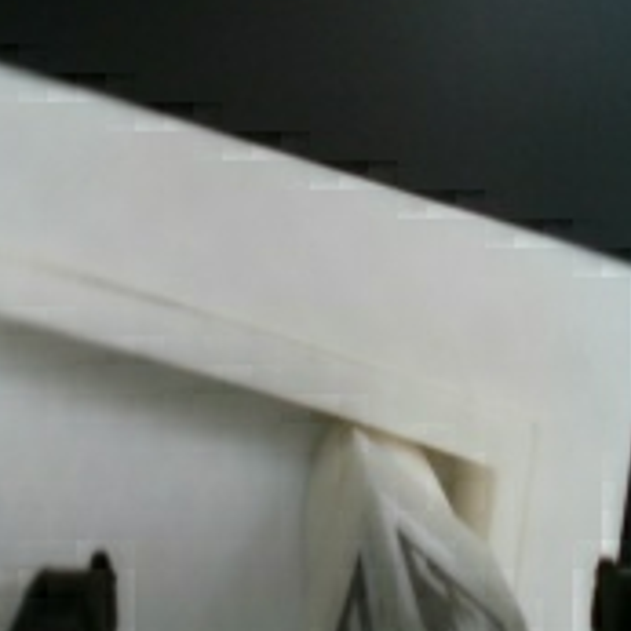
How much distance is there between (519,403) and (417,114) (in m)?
0.047

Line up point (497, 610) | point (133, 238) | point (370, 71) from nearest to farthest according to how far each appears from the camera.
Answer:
point (497, 610) → point (133, 238) → point (370, 71)

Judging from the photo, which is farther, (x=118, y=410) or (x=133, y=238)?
(x=118, y=410)

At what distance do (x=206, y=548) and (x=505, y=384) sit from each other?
0.074 m

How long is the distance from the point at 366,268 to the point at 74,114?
5.7 cm

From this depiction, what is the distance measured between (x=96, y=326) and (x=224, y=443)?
0.039 m

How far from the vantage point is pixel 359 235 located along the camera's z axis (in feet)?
0.359

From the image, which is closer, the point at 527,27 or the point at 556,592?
the point at 556,592

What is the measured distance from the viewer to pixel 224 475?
14.0cm

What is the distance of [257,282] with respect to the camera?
0.359 feet

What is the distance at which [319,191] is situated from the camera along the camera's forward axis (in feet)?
0.356

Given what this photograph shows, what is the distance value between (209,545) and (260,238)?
0.054 meters

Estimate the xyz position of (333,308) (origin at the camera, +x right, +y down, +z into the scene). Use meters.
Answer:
(0.004, -0.001, 0.110)

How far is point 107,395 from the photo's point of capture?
0.137 metres

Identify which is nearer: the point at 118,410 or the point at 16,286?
the point at 16,286

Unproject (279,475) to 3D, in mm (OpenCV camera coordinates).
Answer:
(-9, 22, 140)

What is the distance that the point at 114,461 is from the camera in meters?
0.138

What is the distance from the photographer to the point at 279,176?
0.108 meters

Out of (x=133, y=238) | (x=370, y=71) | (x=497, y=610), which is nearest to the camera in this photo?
(x=497, y=610)

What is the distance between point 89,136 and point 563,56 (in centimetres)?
10.7

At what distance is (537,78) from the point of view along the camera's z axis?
0.138 m

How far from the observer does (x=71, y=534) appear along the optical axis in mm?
140

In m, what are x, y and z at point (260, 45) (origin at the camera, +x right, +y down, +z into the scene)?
(-0.013, -0.036, 0.134)
